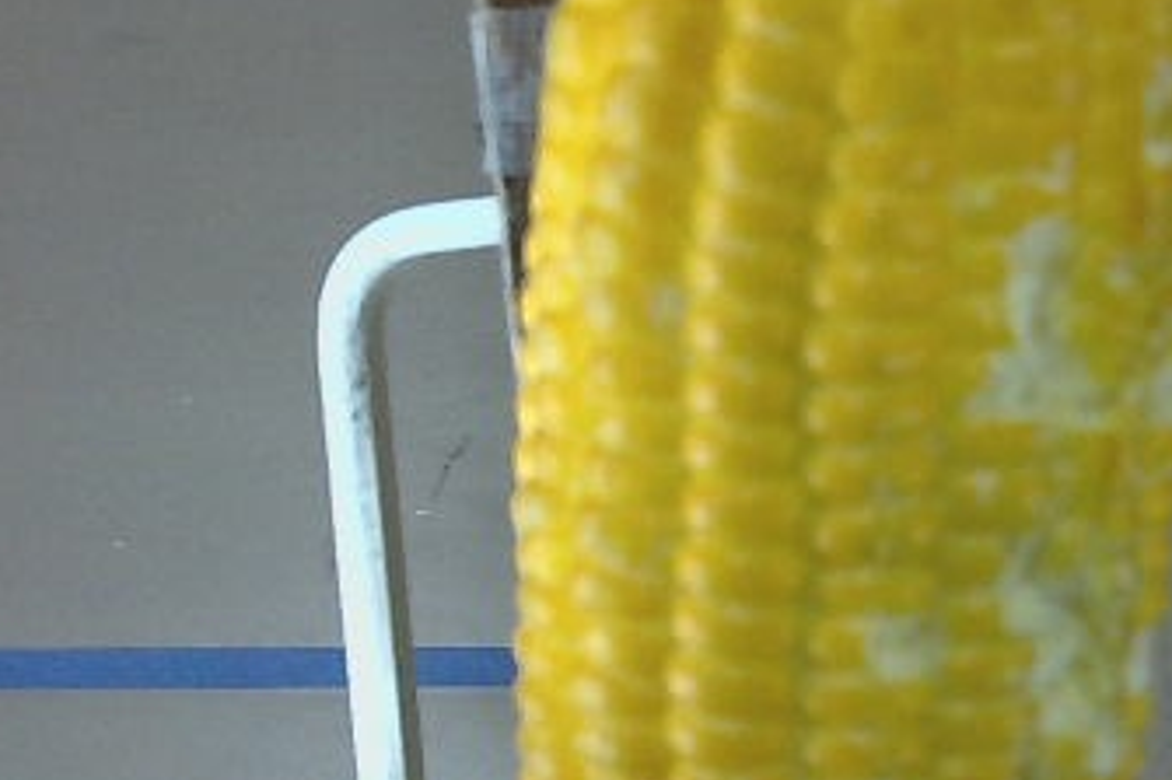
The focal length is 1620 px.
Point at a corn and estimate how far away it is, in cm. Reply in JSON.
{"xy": [876, 138], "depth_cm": 9.8}
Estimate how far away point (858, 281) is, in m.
0.099
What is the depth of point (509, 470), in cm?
39.8
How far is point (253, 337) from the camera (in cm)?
39.6
